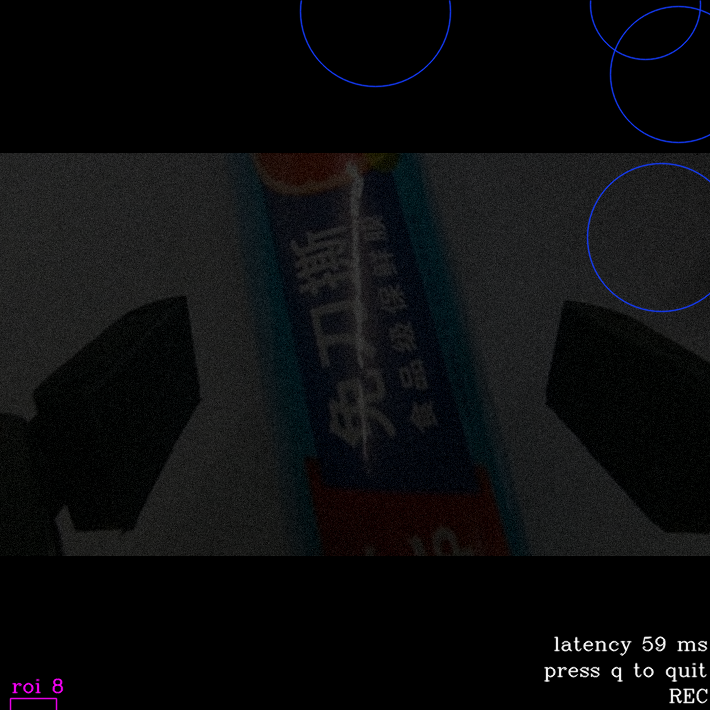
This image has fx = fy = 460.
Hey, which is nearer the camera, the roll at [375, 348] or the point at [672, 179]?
roll at [375, 348]

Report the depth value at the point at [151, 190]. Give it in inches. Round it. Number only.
6

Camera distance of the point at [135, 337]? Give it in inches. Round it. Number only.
3

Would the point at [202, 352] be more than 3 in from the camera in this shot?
Yes.

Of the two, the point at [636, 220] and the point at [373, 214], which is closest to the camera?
point at [373, 214]

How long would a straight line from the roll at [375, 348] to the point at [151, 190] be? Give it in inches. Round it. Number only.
5

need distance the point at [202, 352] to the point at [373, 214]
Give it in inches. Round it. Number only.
3

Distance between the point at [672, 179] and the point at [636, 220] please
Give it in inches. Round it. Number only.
1

